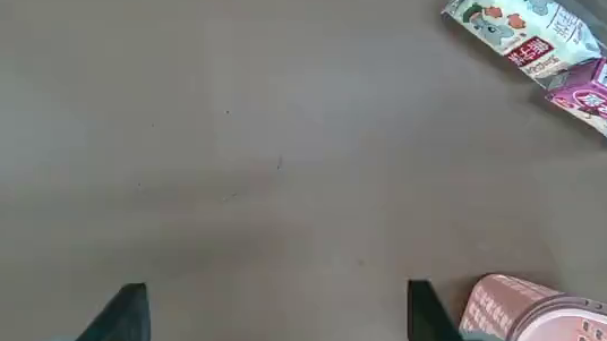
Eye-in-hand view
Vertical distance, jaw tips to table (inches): 17.8
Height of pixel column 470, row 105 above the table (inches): 0.0
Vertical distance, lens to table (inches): 23.9
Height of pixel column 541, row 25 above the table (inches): 4.6
